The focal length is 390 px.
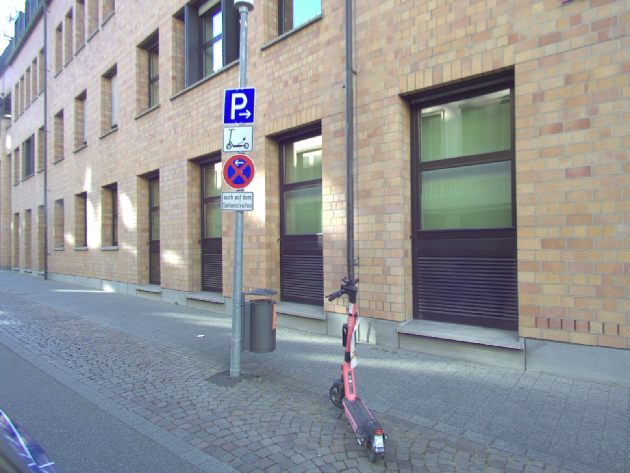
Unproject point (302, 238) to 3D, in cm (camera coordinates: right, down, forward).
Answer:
(-23, 3, 727)

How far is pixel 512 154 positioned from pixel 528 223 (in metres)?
0.96

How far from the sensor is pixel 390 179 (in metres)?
5.56

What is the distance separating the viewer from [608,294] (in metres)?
3.98

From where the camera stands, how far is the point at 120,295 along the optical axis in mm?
12437

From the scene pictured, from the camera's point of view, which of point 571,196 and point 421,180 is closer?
point 571,196

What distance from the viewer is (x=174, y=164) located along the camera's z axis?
32.9 ft

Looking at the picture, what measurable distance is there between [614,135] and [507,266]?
180 cm

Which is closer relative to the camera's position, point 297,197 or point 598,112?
point 598,112

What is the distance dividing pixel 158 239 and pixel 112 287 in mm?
2579

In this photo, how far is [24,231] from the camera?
22116mm

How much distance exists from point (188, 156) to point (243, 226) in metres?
2.72

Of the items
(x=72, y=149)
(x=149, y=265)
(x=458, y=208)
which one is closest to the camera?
(x=458, y=208)

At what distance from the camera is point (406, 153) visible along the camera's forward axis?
5505 millimetres

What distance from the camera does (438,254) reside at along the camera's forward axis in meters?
5.48

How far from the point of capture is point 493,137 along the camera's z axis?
5.30 metres

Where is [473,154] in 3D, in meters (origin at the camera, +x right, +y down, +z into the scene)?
(2.13, -1.06, 5.18)

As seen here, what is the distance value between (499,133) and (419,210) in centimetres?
145

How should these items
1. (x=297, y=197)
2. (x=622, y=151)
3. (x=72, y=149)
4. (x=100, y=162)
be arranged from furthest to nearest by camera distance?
1. (x=72, y=149)
2. (x=100, y=162)
3. (x=297, y=197)
4. (x=622, y=151)

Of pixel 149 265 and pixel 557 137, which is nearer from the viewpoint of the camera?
pixel 557 137

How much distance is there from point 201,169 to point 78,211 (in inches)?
354

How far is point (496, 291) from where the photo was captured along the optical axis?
16.4 ft

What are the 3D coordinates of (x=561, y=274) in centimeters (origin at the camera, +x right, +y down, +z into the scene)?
(269, 40, 422)
